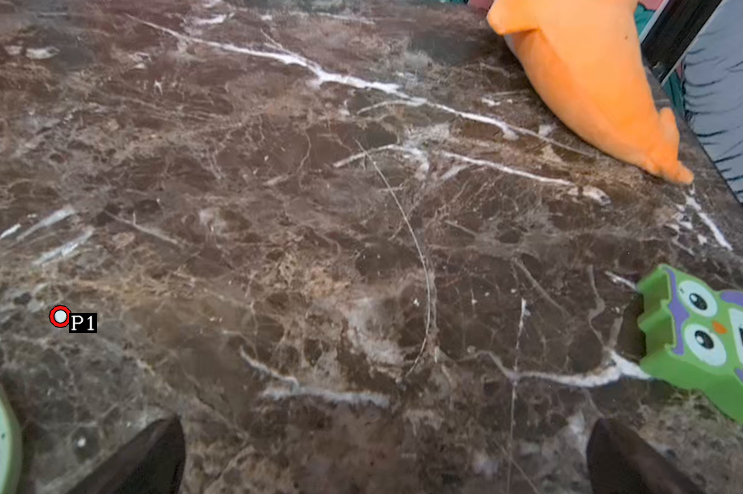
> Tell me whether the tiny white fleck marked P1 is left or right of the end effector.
left
